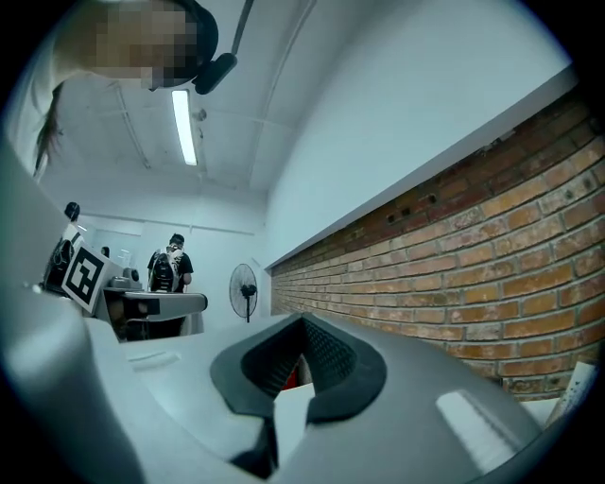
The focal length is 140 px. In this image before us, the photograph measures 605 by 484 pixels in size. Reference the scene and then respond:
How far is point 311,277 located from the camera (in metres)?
1.241

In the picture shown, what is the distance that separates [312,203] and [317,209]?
0.102 meters

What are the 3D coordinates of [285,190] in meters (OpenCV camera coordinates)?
(-0.212, -0.668, 1.833)

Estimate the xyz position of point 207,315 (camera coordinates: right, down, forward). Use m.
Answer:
(-1.683, 1.348, 2.132)

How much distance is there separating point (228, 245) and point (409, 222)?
2.840m

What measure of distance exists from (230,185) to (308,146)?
241.7cm

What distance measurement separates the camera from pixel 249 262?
270.1 centimetres

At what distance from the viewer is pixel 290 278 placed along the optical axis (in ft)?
5.646

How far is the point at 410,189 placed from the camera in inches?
19.92

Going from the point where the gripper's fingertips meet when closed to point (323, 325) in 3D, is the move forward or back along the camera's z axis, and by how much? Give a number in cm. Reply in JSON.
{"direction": "back", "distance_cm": 1.8}

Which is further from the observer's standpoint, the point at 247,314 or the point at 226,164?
the point at 226,164

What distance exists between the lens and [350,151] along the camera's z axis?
0.688 meters

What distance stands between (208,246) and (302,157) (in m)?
2.326

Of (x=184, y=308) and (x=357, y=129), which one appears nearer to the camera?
(x=184, y=308)

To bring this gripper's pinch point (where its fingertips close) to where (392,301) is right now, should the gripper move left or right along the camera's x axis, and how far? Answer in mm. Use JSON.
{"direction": "right", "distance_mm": 405}

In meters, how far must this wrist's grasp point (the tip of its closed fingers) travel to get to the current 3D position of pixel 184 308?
0.147

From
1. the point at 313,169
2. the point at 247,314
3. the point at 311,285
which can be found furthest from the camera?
the point at 247,314

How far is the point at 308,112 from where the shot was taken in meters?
1.377

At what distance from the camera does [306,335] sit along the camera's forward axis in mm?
96

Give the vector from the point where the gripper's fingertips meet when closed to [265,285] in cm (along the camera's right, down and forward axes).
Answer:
(-68.1, 82.1, 252.4)

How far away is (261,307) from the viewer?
248.7 centimetres

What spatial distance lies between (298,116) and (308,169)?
1.187m

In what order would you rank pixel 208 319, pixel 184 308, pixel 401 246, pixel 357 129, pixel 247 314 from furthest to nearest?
pixel 208 319, pixel 247 314, pixel 357 129, pixel 401 246, pixel 184 308

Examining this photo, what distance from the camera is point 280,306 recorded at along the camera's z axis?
198.0 cm

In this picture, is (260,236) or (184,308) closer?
(184,308)

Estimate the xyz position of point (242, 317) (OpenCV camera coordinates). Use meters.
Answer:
(-0.874, 1.147, 1.900)

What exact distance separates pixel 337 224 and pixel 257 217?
8.238 feet
